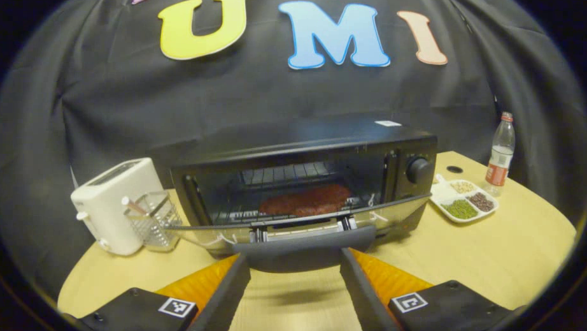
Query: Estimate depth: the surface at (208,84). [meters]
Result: 0.553
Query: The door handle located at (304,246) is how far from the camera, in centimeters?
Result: 14.2
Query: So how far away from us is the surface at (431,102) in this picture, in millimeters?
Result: 623
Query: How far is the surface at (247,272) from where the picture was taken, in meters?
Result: 0.140
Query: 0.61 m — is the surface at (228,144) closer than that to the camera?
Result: Yes.
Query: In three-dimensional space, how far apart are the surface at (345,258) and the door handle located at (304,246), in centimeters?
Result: 3.3
